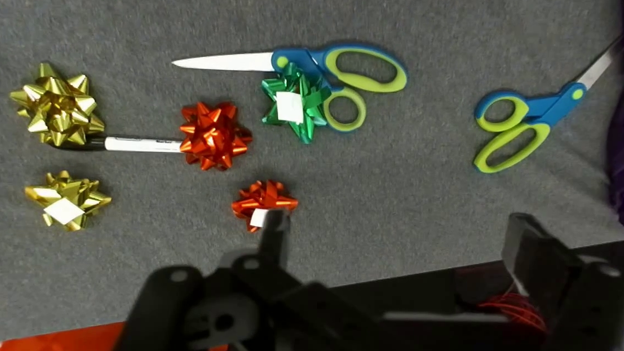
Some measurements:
Compare the depth of the spot at pixel (x=6, y=133) and the spot at pixel (x=464, y=206); which is closer to the camera?
(A) the spot at pixel (x=6, y=133)
(B) the spot at pixel (x=464, y=206)

(A) the spot at pixel (x=6, y=133)

Kindly provide the distance between the green bow near (x=316, y=95) and the scissors near (x=367, y=71).
(A) 58mm
(B) 36mm

(A) 58mm

If I'm looking through this camera, how far away is the scissors near (x=367, y=71)?
(A) 179mm
(B) 374mm

(B) 374mm

Of the green bow near (x=316, y=95) and the spot at pixel (x=156, y=311), which lies nearer to the camera?
(A) the green bow near (x=316, y=95)
(B) the spot at pixel (x=156, y=311)

(B) the spot at pixel (x=156, y=311)

